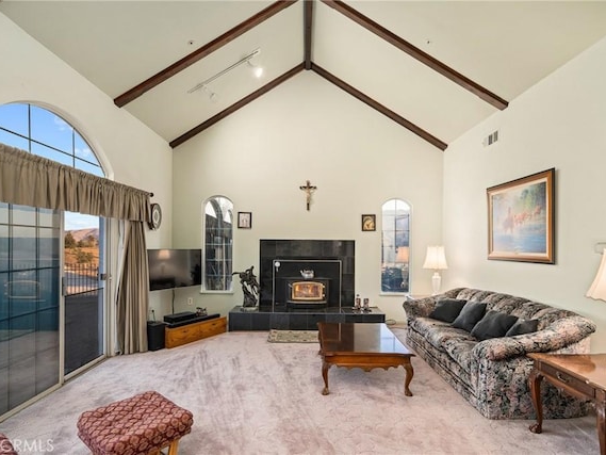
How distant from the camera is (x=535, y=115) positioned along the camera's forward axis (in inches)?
149

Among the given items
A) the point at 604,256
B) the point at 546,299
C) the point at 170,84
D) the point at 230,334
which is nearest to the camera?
the point at 604,256

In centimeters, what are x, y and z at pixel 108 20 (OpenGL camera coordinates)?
(-192, 204, -333)

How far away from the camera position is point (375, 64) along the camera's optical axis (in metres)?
5.01

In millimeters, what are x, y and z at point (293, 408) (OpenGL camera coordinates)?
(-86, -1642, -3016)

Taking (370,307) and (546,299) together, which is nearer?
(546,299)

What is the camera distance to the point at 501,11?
10.5 feet

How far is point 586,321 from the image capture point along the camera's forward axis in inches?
112

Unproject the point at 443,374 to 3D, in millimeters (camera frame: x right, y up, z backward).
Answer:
(1556, -1626, -3643)

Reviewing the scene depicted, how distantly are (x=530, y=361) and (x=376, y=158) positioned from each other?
432 cm

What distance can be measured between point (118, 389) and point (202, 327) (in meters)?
1.86

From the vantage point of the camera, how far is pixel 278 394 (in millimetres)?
3293

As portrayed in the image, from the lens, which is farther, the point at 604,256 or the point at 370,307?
the point at 370,307

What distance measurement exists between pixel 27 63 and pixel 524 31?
4684 mm

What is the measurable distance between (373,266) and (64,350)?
4721 millimetres

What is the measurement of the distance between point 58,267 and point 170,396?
5.75ft

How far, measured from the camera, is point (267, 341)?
5059mm

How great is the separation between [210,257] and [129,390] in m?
3.13

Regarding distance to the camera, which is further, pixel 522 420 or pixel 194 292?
pixel 194 292

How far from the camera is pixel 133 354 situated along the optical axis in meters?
4.54

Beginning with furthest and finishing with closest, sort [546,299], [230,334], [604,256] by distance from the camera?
[230,334] > [546,299] > [604,256]

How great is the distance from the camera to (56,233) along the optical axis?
3472 mm

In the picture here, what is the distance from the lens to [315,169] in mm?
6321
